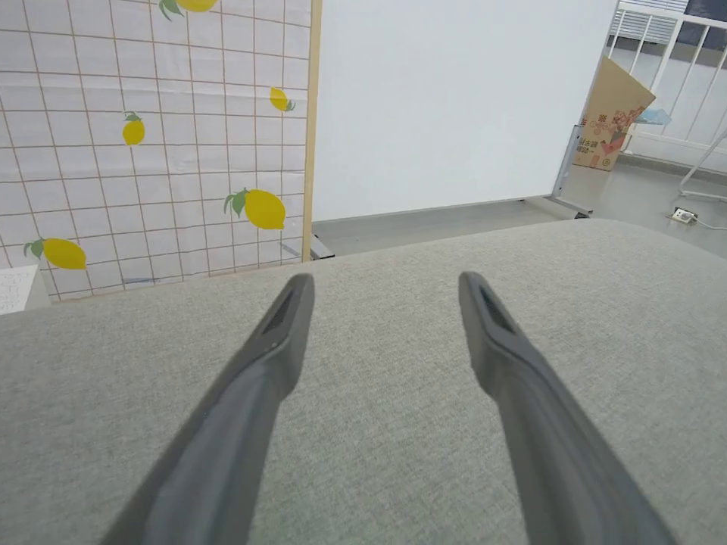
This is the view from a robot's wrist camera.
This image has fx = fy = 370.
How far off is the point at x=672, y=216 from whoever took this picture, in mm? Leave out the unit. 1638
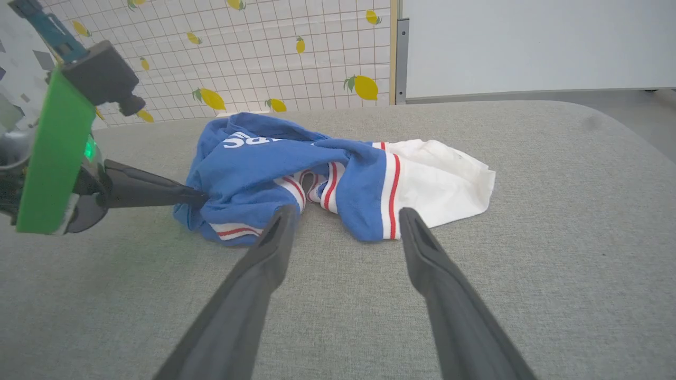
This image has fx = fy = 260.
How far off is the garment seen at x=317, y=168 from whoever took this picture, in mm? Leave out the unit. 255
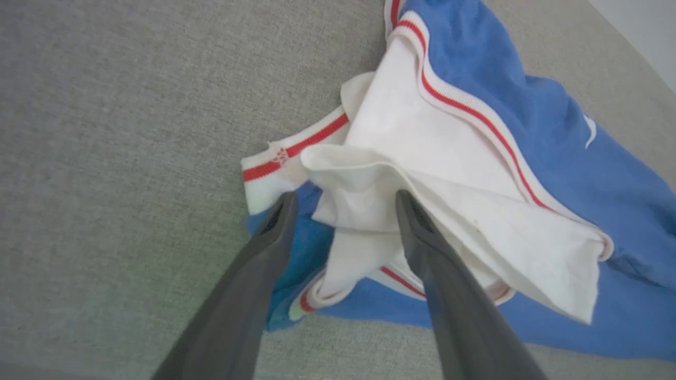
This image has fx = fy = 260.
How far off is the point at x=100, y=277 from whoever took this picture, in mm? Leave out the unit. 94
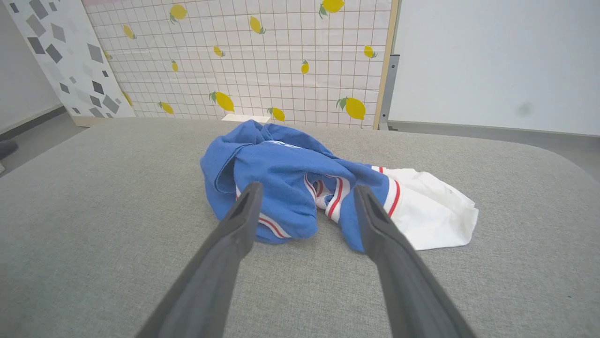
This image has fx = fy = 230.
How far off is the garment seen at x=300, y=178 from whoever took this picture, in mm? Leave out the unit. 242
